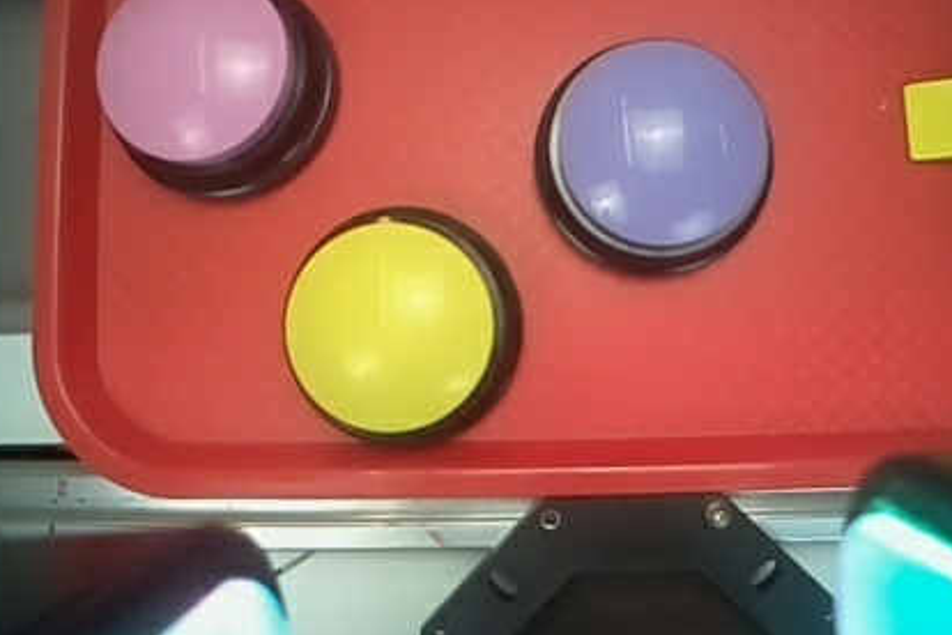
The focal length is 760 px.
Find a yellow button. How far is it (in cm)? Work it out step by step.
Pixel: (398, 325)
Edges: (295, 281), (484, 376)
Span in the image = sqrt((484 - 295)^2 + (376 - 281)^2) = 212 px
Real span ≈ 7.1 cm
Distance from the camera = focal length * real span / span in the image = 760 * 7.1 / 212 = 25.5 cm
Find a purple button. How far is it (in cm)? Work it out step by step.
Pixel: (656, 152)
Edges: (548, 150), (771, 150)
Span in the image = 771 - 548 = 223 px
Real span ≈ 7.9 cm
Distance from the camera = focal length * real span / span in the image = 760 * 7.9 / 223 = 26.9 cm
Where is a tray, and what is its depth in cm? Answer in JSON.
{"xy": [564, 440], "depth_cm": 28.5}
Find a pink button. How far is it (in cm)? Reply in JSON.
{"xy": [201, 74], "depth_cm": 25.8}
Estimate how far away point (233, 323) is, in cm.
28.5
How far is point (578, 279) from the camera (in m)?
0.288
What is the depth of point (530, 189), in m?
0.290
